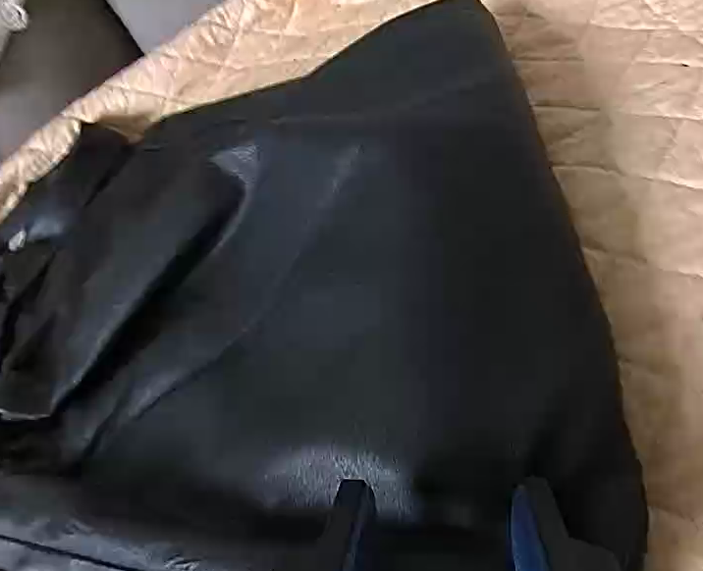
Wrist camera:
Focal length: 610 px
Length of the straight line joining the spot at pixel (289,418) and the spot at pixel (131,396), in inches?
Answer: ~3.8 inches
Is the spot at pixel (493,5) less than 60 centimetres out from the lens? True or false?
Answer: true
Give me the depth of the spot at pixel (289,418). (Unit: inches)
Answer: ~6.6 inches
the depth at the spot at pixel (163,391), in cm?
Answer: ~21.9 centimetres
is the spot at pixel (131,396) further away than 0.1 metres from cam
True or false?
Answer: true
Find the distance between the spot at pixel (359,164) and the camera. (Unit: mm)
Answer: ~192 millimetres
